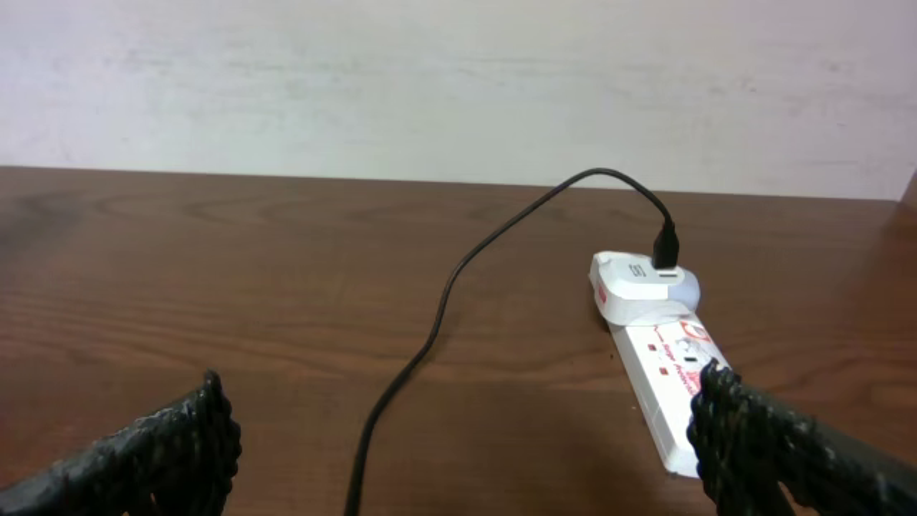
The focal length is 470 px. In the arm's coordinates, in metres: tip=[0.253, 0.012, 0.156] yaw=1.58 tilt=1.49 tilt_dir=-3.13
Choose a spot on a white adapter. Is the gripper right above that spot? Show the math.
White adapter: at (648, 298)
Going straight down, the gripper lands: below the image
Error right in the image ≈ 0.135 m
Error up in the image ≈ 0.206 m
Image right, in the arm's axes = (cos(yaw), sin(yaw)) = (cos(1.58), sin(1.58)) = (-0.009, 1.000)
Image up, in the arm's axes = (-sin(yaw), cos(yaw)) = (-1.000, -0.009)
Move = error right × image right + error up × image up = 0.135 × (-0.009, 1.000) + 0.206 × (-1.000, -0.009) = (-0.207, 0.133) m
New position = tip + move = (0.253, 0.012) + (-0.207, 0.133) = (0.046, 0.145) m
Length of the move = √((-0.207)² + 0.133²) = 0.246 m
Lined up (within 0.02 m)? 0.246 ≥ 0.02, so no
